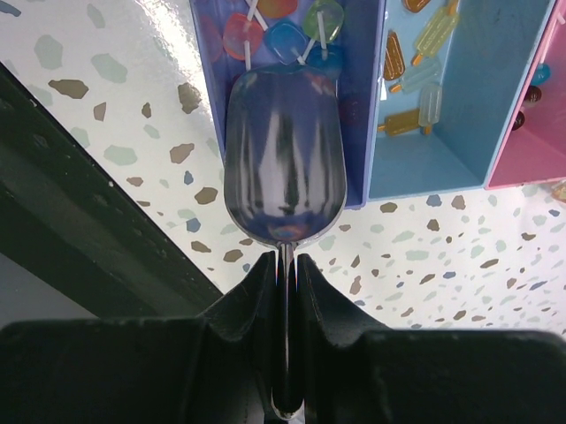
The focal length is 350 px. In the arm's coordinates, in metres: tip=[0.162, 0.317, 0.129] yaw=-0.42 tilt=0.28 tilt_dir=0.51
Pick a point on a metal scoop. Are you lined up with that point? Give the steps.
Metal scoop: pixel (286, 171)
Where the gripper would land: (259, 138)
Error right in the picture ≈ 0.000 m
Error up in the picture ≈ 0.041 m (measured parallel to the ground, though from here the point appears below the landing spot)
Picture right, in the arm's axes = (cos(yaw), sin(yaw)) = (cos(-0.42), sin(-0.42)) = (0.913, -0.408)
Picture up, in the arm's axes = (-sin(yaw), cos(yaw)) = (0.408, 0.913)
Move = error right × picture right + error up × picture up = 0.000 × (0.913, -0.408) + 0.041 × (0.408, 0.913) = (0.017, 0.037) m
New position = tip + move = (0.162, 0.317) + (0.017, 0.037) = (0.179, 0.354) m
Length of the move = √(0.017² + 0.037²) = 0.041 m
Lined up (within 0.02 m)? 0.041 ≥ 0.02, so no
